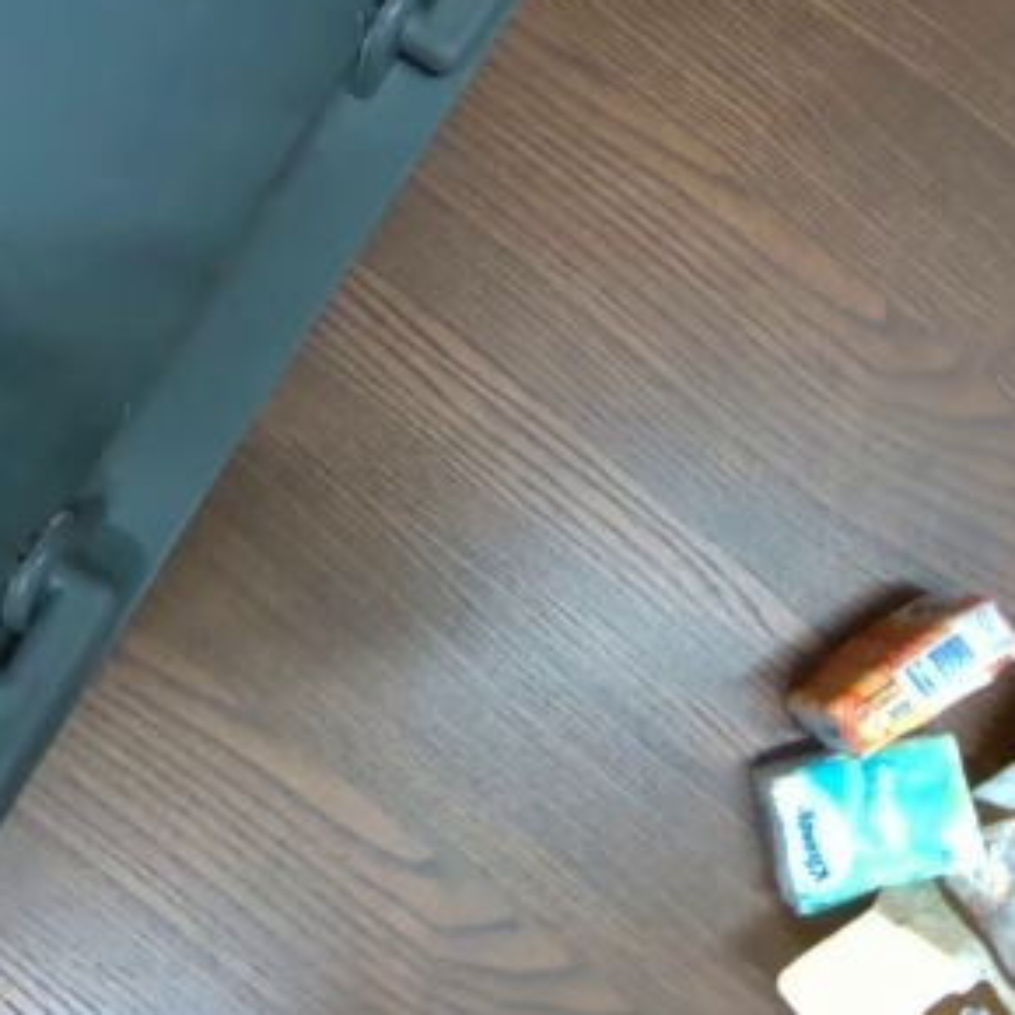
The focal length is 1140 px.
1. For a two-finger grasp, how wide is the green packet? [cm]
I'd estimate 4.8 cm.
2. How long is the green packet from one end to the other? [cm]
About 7.6 cm.
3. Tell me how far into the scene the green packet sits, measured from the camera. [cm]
The green packet sits about 42.5 cm away.
